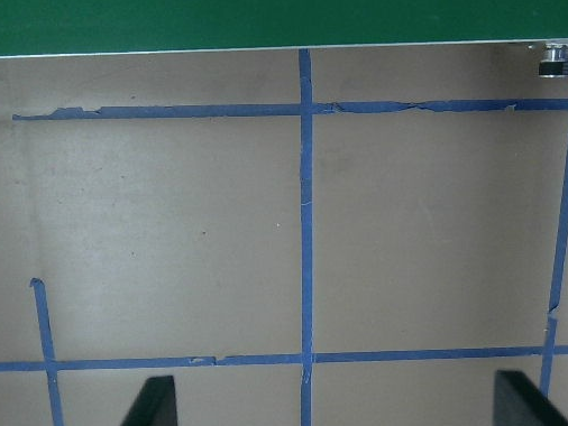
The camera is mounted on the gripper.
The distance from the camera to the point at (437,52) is forty-three centimetres.
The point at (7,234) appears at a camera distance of forty-seven centimetres.
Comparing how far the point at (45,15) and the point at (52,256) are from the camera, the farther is the point at (52,256).
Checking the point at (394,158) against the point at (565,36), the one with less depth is the point at (565,36).
